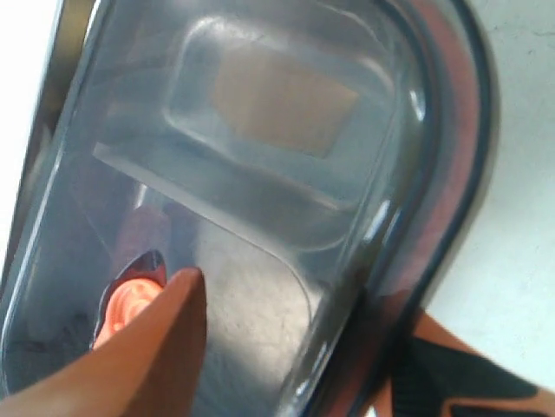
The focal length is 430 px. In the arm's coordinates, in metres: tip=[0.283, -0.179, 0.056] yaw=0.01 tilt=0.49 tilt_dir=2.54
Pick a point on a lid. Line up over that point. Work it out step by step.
Lid: at (249, 102)
Where the gripper would land: (345, 251)
Offset right in the picture ≈ -0.045 m
Offset up in the picture ≈ 0.065 m
Picture right, in the arm's axes = (cos(yaw), sin(yaw)) = (cos(0.01), sin(0.01)) = (1.000, 0.010)
Picture up, in the arm's axes = (-sin(yaw), cos(yaw)) = (-0.010, 1.000)
Move = offset right * picture right + offset up * picture up = -0.045 * (1.000, 0.010) + 0.065 * (-0.010, 1.000) = (-0.046, 0.065) m
Goal = tip + move = (0.283, -0.179) + (-0.046, 0.065) = (0.237, -0.114) m
Distance to move = sqrt((-0.046)^2 + 0.065^2) = 0.080 m
Already lined up (within 0.02 m)? 0.080 >= 0.02, so no
